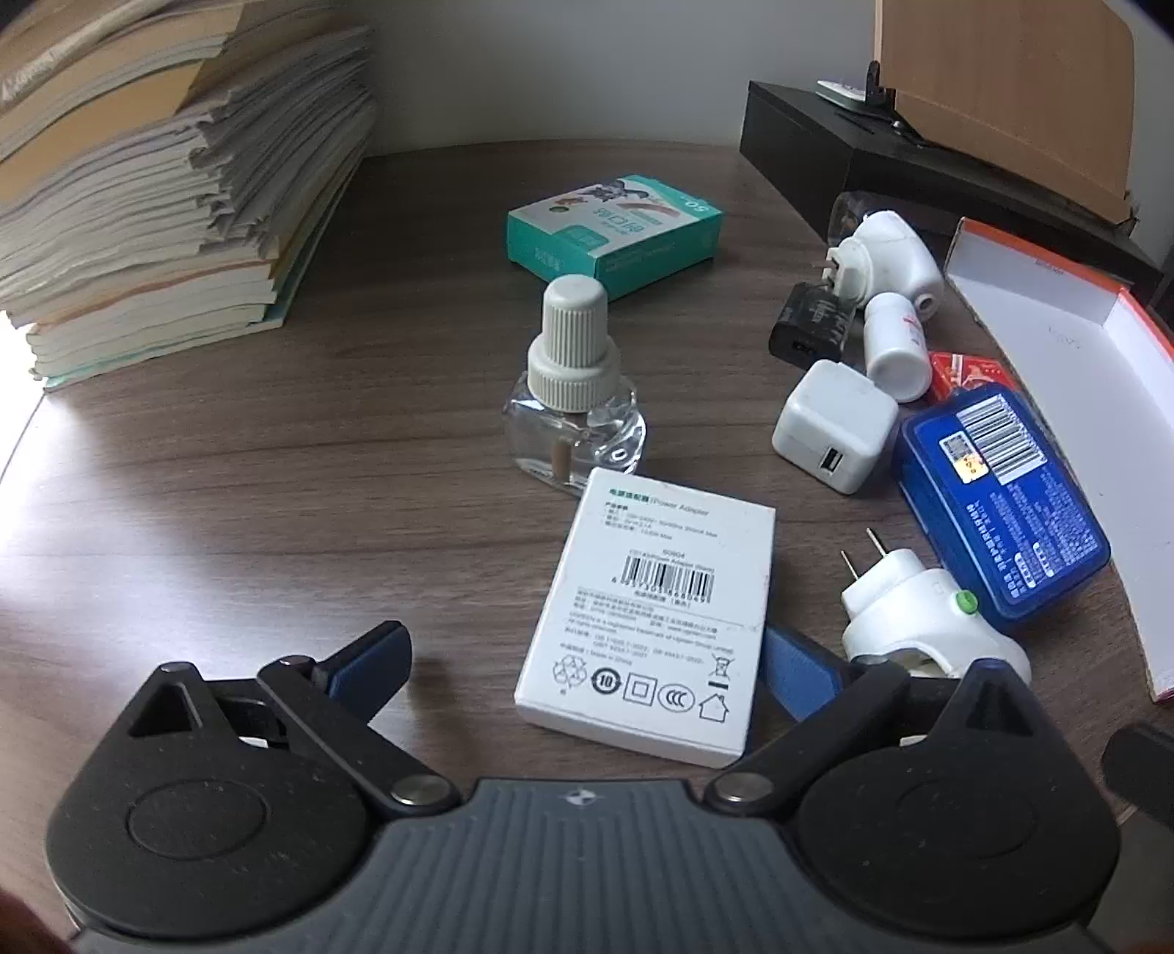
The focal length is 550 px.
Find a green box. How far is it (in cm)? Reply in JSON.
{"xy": [633, 230], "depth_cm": 25.1}
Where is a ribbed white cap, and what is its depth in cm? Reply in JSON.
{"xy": [572, 376], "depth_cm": 15.2}
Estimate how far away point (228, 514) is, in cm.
18.5
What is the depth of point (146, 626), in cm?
15.5
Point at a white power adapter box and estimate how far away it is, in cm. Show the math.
Location: (642, 657)
Opposite edges: (549, 592), (760, 642)
Size in the image = √((760 - 549)² + (642 - 592)²) = 217 px
True size ≈ 5.8 cm
Distance = focal length × true size / size in the image = 550 × 5.8 / 217 = 14.7 cm
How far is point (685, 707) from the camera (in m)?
0.128
